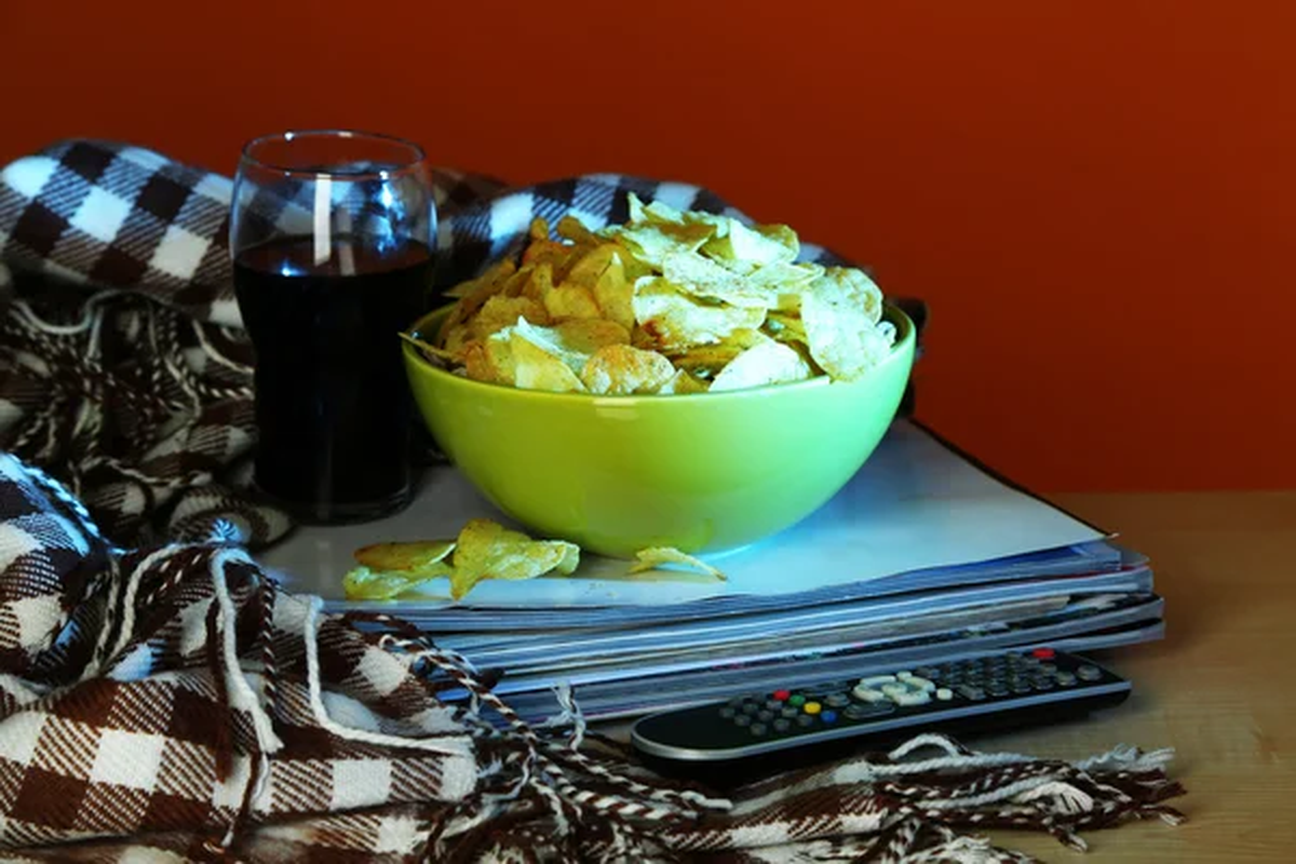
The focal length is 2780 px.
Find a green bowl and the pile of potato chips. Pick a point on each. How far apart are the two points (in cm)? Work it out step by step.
Green bowl: pixel (659, 452), depth ≈ 103.4 cm
Pile of potato chips: pixel (664, 309), depth ≈ 103.6 cm
Offset across the image ≈ 5.3 cm
Depth offset = 103.6 - 103.4 = 0.2 cm
Total distance = sqrt(offset across the image^2 + depth offset^2) = sqrt(5.3^2 + 0.2^2) = 5.3 cm
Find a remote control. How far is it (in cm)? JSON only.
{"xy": [882, 705], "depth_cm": 99.6}
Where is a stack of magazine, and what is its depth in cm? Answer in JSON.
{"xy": [774, 595], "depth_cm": 103.3}
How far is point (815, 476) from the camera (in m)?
1.066
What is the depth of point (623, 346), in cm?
102.5
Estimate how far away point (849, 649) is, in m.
1.033
